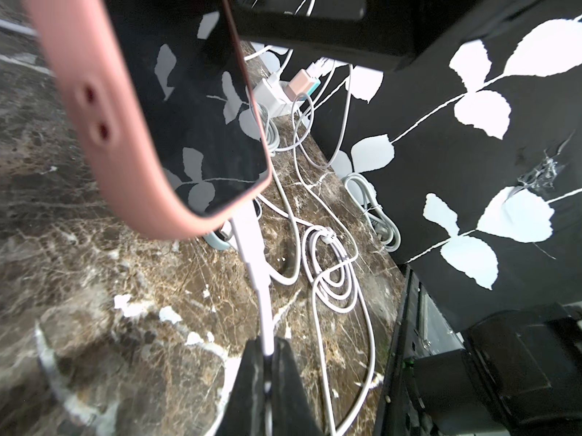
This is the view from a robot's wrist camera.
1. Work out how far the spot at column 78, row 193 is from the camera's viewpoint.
125 millimetres
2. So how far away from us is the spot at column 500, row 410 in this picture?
220 millimetres
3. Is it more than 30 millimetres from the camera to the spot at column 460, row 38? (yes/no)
Yes
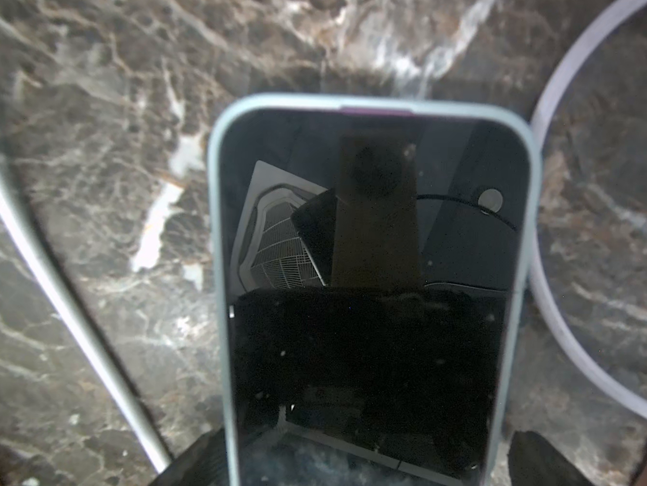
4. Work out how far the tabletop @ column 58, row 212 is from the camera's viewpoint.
99 millimetres
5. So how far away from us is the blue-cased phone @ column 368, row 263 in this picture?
78 millimetres
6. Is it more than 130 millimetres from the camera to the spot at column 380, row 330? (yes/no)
No
